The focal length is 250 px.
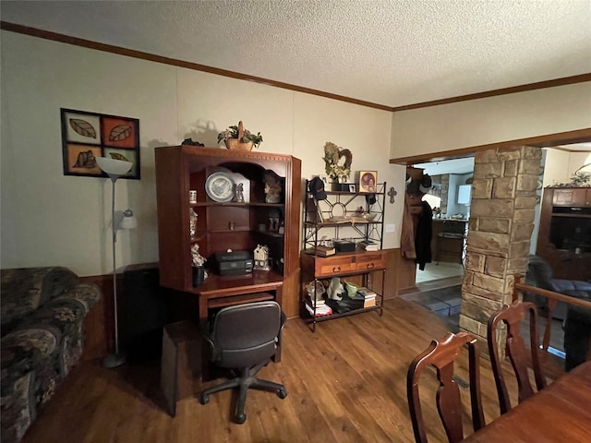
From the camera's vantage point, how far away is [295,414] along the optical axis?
1701 mm

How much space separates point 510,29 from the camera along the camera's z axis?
5.28 feet

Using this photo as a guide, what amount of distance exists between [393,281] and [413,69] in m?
2.67

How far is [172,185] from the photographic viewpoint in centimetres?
188

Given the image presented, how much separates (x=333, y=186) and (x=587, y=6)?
2.12m

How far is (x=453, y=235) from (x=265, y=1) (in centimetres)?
627

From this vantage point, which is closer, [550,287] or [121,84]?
[121,84]

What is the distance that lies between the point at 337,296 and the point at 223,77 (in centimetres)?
267

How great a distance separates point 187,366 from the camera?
1.77 m

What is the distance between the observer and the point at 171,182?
188 cm

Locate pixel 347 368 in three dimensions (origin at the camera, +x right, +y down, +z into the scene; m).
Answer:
(0.46, 1.29, 2.18)

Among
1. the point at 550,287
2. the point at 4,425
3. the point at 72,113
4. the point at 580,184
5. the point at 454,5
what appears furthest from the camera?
the point at 580,184

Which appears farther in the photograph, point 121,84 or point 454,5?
point 121,84

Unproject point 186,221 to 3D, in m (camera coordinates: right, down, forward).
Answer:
(-0.83, 0.00, 1.90)

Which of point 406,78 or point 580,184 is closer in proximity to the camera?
point 406,78

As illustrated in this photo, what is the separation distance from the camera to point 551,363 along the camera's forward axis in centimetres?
217

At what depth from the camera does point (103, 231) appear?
2186mm

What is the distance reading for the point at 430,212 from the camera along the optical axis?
3.85 metres

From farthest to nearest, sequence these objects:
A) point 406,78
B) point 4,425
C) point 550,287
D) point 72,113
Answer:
point 550,287
point 406,78
point 72,113
point 4,425

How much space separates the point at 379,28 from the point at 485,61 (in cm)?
98

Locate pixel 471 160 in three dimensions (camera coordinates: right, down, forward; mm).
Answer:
(4373, -1527, 6180)

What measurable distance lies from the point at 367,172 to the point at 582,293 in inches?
111

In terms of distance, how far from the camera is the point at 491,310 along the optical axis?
2.39m
